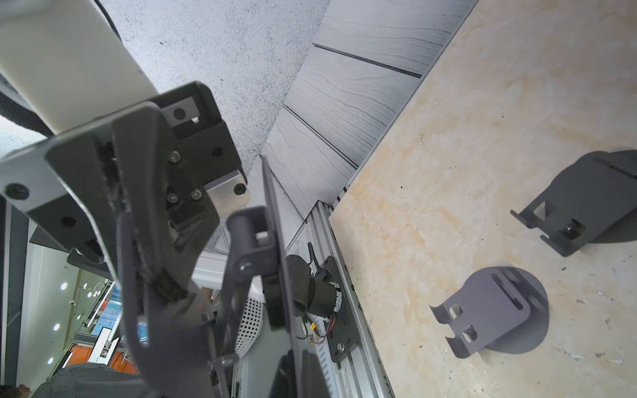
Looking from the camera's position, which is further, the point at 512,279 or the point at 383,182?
the point at 383,182

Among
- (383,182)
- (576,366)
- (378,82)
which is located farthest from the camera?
(378,82)

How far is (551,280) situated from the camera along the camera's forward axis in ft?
0.82

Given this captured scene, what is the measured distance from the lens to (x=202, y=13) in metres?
0.49

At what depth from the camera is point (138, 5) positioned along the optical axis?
46.5cm

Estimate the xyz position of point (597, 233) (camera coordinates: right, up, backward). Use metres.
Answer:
(0.228, -0.027, -0.228)

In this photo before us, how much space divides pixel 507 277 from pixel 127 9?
0.69 meters

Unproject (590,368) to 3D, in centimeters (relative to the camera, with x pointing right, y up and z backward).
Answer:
(21.1, -12.3, -21.0)

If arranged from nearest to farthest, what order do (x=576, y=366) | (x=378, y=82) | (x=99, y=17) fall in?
(x=99, y=17) < (x=576, y=366) < (x=378, y=82)

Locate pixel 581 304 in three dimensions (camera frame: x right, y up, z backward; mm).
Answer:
(220, -83, -229)

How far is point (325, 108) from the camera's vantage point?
60.9cm

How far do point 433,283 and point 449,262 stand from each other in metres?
0.03

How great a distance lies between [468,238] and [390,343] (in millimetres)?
168

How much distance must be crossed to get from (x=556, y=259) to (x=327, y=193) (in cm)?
50.9

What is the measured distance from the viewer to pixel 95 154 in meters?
0.09

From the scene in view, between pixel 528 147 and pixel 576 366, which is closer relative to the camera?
pixel 576 366

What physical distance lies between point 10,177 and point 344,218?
51.5 centimetres

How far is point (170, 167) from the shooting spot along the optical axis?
4.32 inches

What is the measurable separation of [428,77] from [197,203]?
1.699 feet

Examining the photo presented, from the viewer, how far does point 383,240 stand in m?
0.45

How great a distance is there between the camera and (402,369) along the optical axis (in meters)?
0.33

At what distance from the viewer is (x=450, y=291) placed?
1.057 ft

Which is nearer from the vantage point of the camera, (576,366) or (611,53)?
(576,366)
